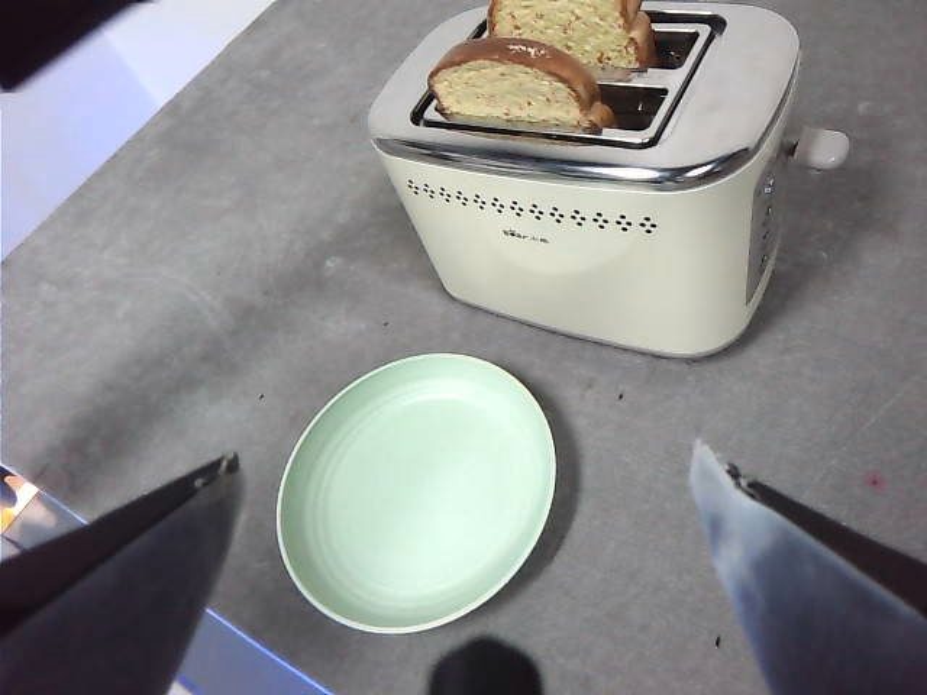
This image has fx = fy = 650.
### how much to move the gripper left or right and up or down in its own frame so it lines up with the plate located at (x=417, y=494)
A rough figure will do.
Move 2 in left and 8 in down.

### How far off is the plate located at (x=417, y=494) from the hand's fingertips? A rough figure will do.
Close to 13 in.

